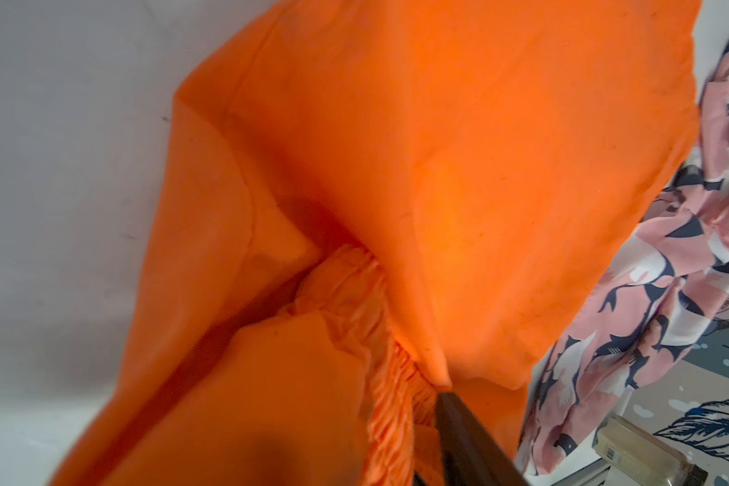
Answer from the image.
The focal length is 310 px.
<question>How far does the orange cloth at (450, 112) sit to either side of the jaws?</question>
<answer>0.041 meters to the right or so.</answer>
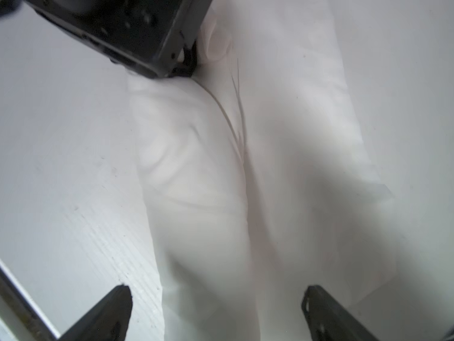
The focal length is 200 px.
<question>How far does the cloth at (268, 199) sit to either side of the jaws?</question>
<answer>0.049 meters to the right or so.</answer>
